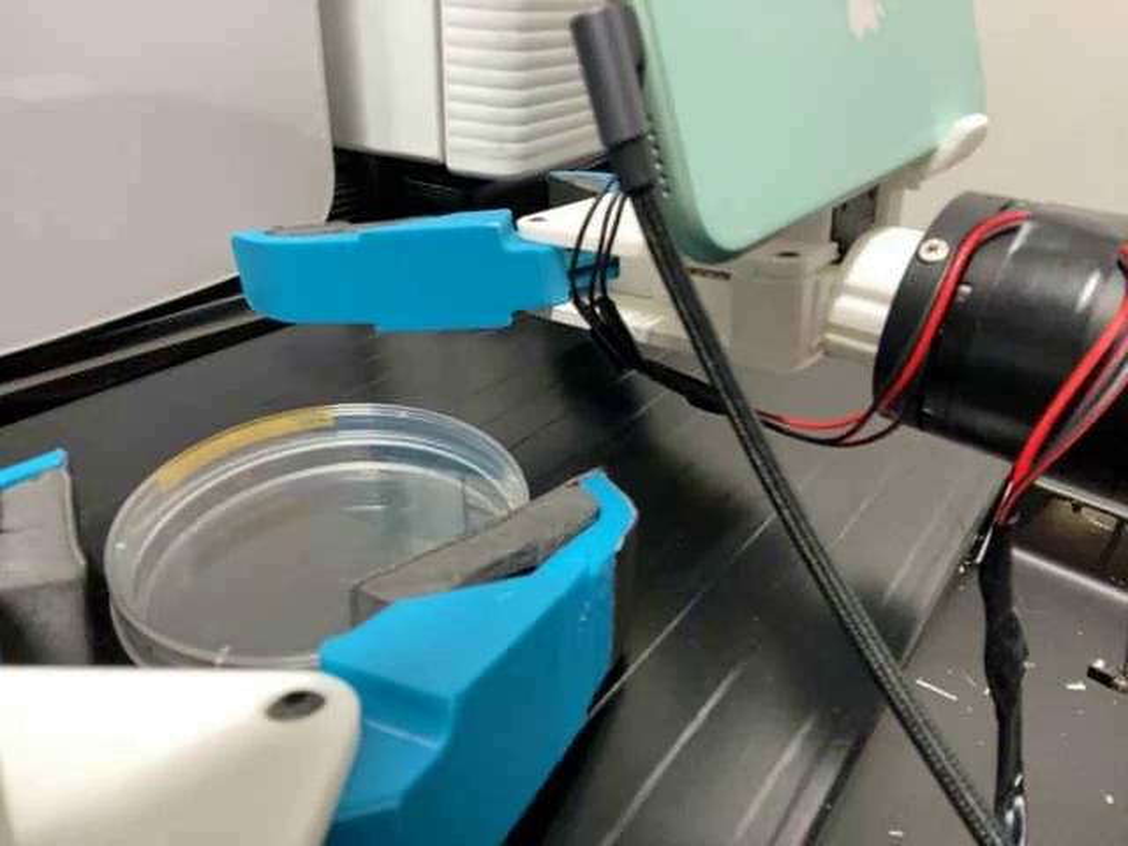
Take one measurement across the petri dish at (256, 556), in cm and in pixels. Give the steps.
True size ≈ 9.1 cm
Opposite edges: (121, 644), (441, 414)
Apparent size = √((441 − 121)² + (644 − 414)²) = 394 px
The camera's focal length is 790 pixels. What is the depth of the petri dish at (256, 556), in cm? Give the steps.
Depth = focal length × true size ÷ apparent size = 790 × 9.1 ÷ 394 = 18.2 cm
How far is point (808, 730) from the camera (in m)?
0.15
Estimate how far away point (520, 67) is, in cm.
33.2
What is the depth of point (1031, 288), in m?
0.15
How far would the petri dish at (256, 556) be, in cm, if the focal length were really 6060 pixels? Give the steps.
Depth = focal length × true size ÷ apparent size = 6060 × 9.1 ÷ 394 = 140.0 cm
